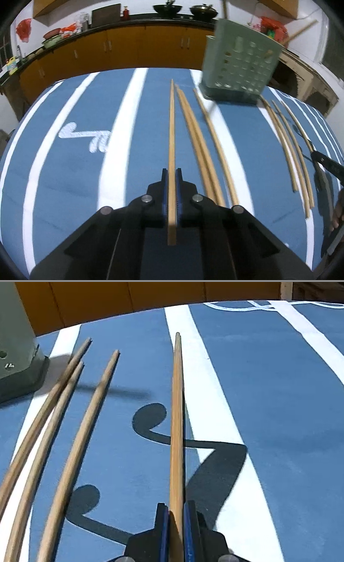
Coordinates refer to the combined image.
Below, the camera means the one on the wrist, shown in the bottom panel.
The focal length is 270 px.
In this picture, how far from the camera is point (158, 290)?
Answer: Around 48.6 inches.
Is point (179, 395) in excess of 15 inches from the lens?
Answer: no
For this image, is the camera closer to point (270, 285) or not, when compared with point (159, 321)?
Answer: no
If I'm looking through this camera, how far away is point (84, 353)?
Answer: Somewhere near 10.0 inches.
